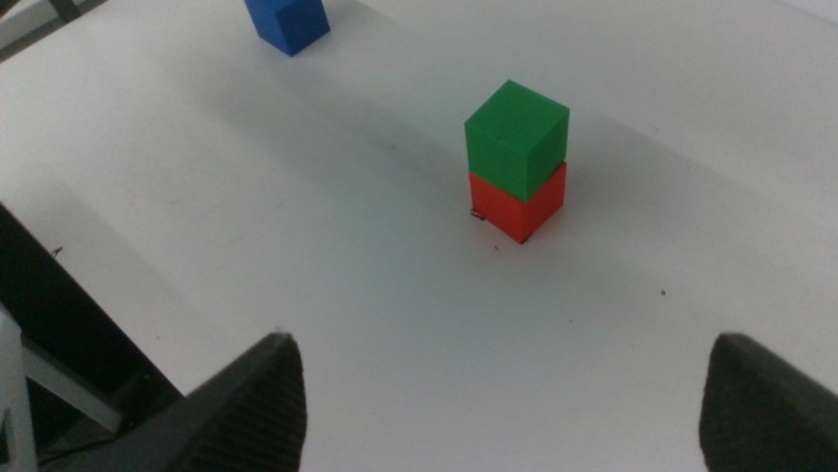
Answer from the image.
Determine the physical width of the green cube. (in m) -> 0.068
